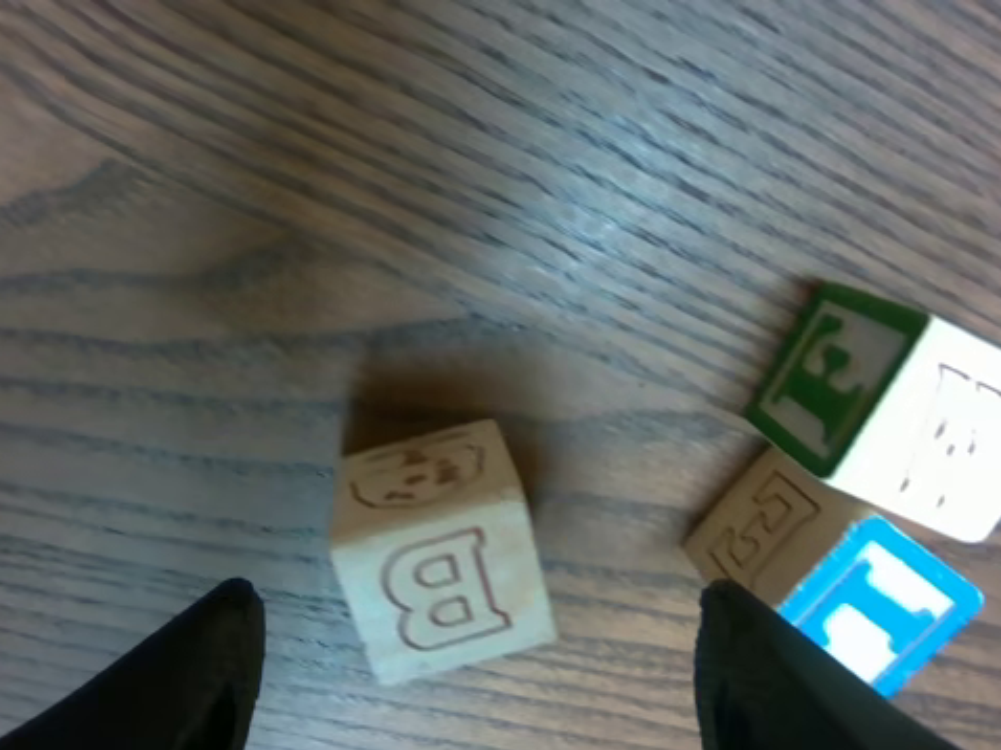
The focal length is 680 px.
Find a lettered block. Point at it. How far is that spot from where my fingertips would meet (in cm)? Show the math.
Where the fingertips would meet: at (463, 619), depth ≈ 9.5 cm
Lettered block: at (436, 564), depth ≈ 10.2 cm
Forward = object depth - fingertip depth = 10.2 - 9.5 = 0.7 cm
Right of the fingertips ≈ -0.4 cm
Down from the fingertips ≈ -0.6 cm
Distance = sqrt(forward^2 + right^2 + down^2) = sqrt(0.7^2 + (-0.4)^2 + (-0.6)^2) = 1.0 cm
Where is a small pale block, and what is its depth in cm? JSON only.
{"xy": [790, 537], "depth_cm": 11.5}
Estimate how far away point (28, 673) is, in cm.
13.7
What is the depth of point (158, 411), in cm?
12.3
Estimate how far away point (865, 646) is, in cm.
11.3
